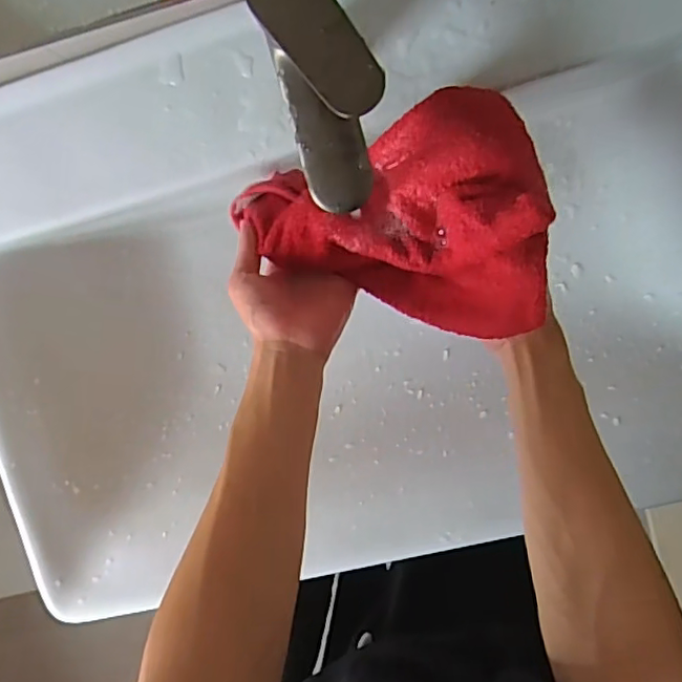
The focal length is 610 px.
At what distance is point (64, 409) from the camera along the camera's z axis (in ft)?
2.02

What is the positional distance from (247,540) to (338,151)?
259mm

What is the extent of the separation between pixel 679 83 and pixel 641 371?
25.9 centimetres

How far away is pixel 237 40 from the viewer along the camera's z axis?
1.664 ft

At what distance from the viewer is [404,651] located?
53.2cm

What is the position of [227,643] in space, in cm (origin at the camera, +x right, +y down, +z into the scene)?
(-6.3, 16.9, 33.9)

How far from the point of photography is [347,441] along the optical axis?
24.07 inches

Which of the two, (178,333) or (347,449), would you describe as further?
(178,333)

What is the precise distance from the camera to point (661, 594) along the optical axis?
0.37 meters

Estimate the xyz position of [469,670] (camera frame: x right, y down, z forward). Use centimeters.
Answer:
(10.0, 25.7, 47.4)

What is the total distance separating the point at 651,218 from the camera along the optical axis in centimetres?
58.9

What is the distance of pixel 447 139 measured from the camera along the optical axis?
450 millimetres

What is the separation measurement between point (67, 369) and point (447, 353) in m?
0.39

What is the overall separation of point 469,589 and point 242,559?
30.4cm

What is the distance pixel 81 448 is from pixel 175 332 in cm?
15.4

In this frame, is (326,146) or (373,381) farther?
(373,381)

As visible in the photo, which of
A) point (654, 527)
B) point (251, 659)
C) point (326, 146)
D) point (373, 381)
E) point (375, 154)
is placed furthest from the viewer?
point (654, 527)

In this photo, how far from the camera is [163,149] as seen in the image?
542 millimetres

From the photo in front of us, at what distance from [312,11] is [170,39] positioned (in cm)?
21.6

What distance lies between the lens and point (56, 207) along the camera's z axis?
1.873ft

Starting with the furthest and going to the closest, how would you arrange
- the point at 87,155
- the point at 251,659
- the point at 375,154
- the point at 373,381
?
the point at 373,381 → the point at 87,155 → the point at 375,154 → the point at 251,659

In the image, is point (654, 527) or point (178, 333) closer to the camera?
point (178, 333)

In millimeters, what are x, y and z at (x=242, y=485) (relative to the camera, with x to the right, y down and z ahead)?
(-64, 94, 398)
